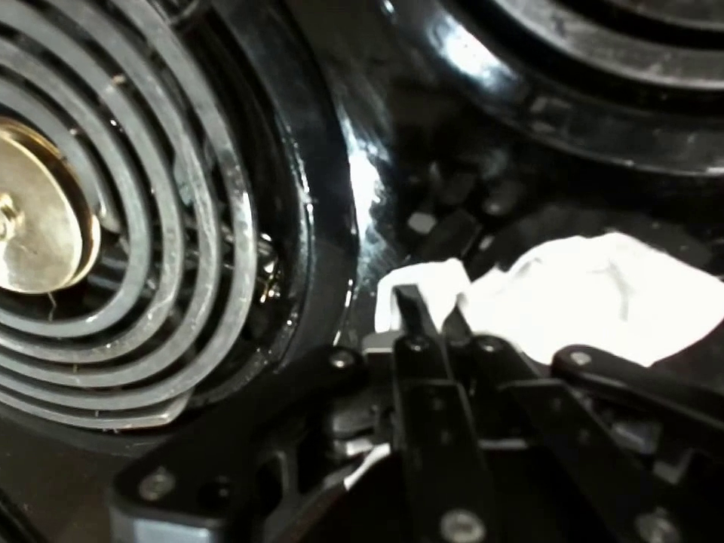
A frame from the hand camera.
Query: Is the spot at pixel x=136, y=345 nearer to the camera than the spot at pixel x=642, y=335, or the other way round?
Result: The spot at pixel x=642, y=335.
Query: Along the viewing direction, how far away is the spot at pixel x=418, y=23? Use centimeters.
Result: 14 centimetres.
Query: So how far is the spot at pixel x=412, y=352 from the spot at pixel x=418, y=23? Use centimeters.
Result: 8 centimetres.
Query: Depth to the spot at pixel x=412, y=352, please. Use centimeters.
Result: 13 centimetres.
